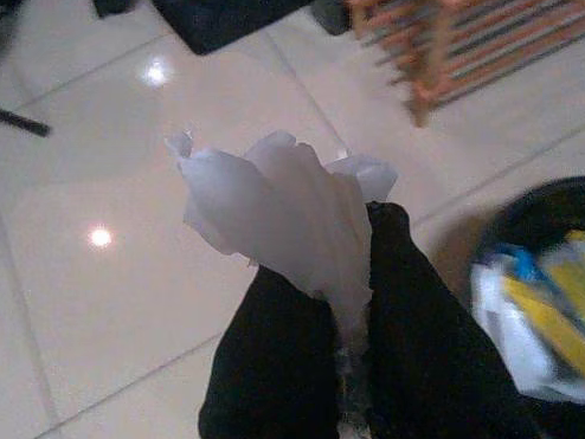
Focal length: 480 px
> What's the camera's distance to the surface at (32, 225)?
Roughly 82.0 cm.
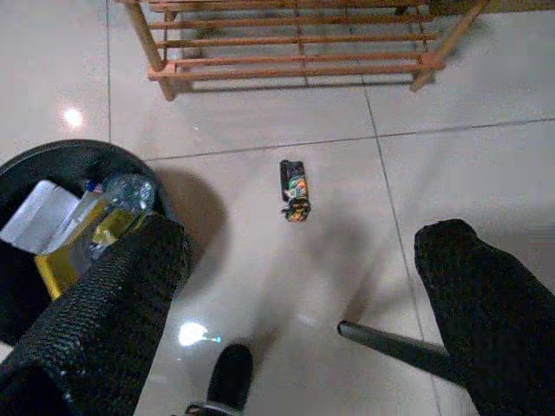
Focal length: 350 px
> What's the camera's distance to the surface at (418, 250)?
Roughly 10.1 cm.
